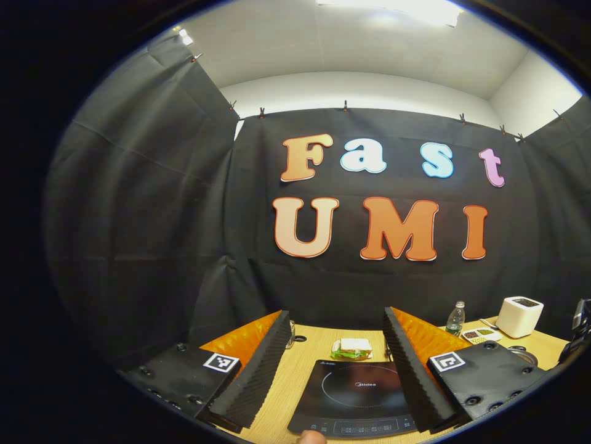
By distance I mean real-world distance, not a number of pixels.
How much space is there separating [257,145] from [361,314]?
3.808 feet

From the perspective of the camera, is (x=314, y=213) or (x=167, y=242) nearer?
(x=167, y=242)

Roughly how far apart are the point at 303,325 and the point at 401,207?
2.578 feet

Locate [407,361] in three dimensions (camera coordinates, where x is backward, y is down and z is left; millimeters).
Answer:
(-59, 76, -49)

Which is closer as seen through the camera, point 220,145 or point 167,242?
point 167,242

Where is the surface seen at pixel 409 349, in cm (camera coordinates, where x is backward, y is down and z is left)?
(-6.8, 7.5, -5.4)

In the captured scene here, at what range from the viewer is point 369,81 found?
3.329 ft

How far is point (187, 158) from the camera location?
741mm

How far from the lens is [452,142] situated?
2.473 feet

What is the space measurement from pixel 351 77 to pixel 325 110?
0.48 metres

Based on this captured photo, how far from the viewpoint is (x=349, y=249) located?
0.83 metres

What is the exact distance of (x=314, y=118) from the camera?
3.389 ft

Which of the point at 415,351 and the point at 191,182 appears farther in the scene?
the point at 191,182

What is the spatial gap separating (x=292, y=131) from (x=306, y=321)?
116.1cm

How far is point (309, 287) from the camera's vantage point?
85.9cm

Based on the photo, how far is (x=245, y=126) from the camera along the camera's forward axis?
1.12m

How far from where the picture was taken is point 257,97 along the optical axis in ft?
3.79

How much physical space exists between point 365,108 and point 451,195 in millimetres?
769

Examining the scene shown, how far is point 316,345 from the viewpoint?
1.913ft

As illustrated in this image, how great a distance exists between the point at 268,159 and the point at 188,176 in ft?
1.53

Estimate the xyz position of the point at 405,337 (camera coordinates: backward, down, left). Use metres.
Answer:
(-0.081, 0.076, -0.059)
